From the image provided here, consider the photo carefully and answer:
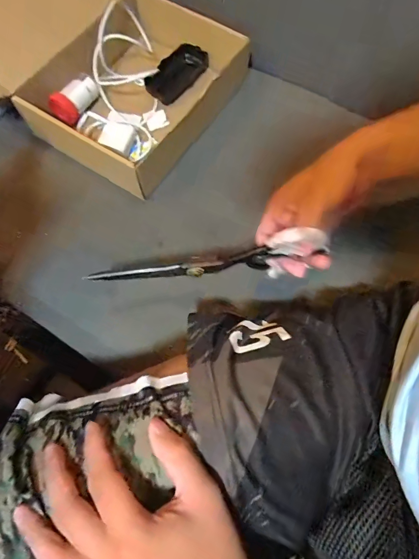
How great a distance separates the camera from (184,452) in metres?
0.249

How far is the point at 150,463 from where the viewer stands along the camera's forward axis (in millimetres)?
256

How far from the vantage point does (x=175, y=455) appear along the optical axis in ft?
0.812

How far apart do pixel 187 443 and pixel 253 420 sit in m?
0.054

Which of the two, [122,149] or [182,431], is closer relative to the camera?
[182,431]

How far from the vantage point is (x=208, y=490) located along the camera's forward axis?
0.783ft

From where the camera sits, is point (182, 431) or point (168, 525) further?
point (182, 431)

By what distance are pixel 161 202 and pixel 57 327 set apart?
21.6cm

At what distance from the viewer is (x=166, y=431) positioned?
257 mm

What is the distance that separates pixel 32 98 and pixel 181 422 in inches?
19.59

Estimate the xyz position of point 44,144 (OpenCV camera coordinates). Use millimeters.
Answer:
(-244, -199, 520)

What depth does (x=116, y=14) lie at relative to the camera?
545 mm

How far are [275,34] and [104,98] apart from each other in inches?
12.64

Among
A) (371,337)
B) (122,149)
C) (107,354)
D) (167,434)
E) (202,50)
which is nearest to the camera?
(167,434)

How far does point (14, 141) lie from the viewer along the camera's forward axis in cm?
52.4

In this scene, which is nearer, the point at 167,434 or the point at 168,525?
the point at 168,525

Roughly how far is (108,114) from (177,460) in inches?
19.52

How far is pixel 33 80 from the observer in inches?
19.69

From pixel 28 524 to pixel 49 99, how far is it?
0.517 m

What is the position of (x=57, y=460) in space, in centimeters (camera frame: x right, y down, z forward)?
(-11.1, 13.2, 25.5)

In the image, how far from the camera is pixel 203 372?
294 mm

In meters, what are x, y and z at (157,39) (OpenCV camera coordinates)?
(-0.087, -0.401, 0.592)

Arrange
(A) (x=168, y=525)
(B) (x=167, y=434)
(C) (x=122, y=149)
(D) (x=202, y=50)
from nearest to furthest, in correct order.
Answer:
(A) (x=168, y=525), (B) (x=167, y=434), (C) (x=122, y=149), (D) (x=202, y=50)
